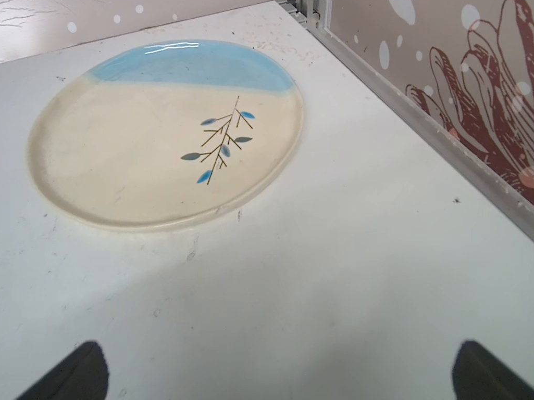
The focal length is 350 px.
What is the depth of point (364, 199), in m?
0.239
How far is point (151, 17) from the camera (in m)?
0.454
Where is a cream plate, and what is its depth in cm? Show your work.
Pixel: (129, 154)
Opposite edges: (28, 159), (303, 108)
Size in the image = √((303 - 28)² + (159 - 108)²) = 280 px
True size ≈ 20.8 cm
Depth = focal length × true size / size in the image = 350 × 20.8 / 280 = 26.0 cm
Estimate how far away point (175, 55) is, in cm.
34.0
